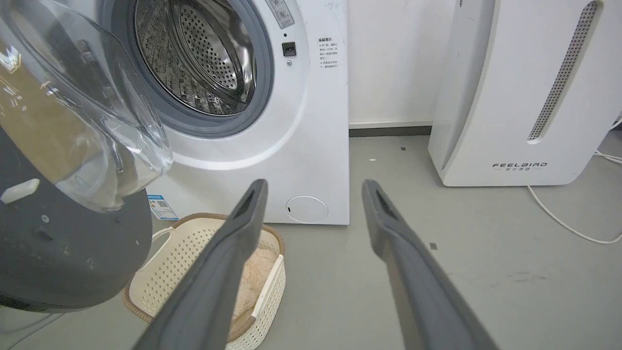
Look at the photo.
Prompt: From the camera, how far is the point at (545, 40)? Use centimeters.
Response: 45.0

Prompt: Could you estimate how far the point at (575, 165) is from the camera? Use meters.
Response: 0.628

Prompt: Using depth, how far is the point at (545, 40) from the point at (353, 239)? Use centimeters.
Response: 60.3

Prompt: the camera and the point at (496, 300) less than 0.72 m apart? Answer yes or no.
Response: Yes.

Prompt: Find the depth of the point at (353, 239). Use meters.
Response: 0.657

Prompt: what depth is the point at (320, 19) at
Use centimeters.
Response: 36.1

